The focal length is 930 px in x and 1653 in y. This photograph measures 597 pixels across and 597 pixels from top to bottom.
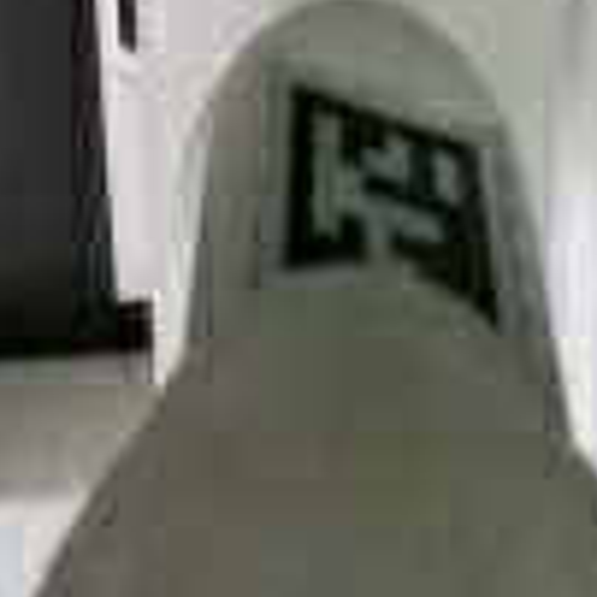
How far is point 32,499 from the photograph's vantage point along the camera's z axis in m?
0.179

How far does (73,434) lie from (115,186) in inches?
1.15

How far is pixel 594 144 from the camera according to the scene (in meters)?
0.162

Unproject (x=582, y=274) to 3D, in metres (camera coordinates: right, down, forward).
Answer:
(0.051, -0.002, 0.170)

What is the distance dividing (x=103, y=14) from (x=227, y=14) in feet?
0.212

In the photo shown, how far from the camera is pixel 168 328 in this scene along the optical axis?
0.130 m

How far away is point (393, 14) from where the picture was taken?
0.118 metres

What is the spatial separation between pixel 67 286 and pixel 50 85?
2.6 cm

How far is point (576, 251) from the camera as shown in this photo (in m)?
0.168

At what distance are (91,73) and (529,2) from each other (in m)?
0.097

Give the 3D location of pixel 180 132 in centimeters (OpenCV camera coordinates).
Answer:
(-1.6, -1.2, 12.4)

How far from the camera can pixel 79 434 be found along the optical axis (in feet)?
0.602

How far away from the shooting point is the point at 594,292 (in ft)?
0.561

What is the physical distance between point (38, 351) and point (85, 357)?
0.010 metres

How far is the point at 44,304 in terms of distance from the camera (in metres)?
0.201

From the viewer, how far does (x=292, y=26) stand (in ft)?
0.385

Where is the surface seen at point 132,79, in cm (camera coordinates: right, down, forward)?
(-3.2, -2.4, 17.8)
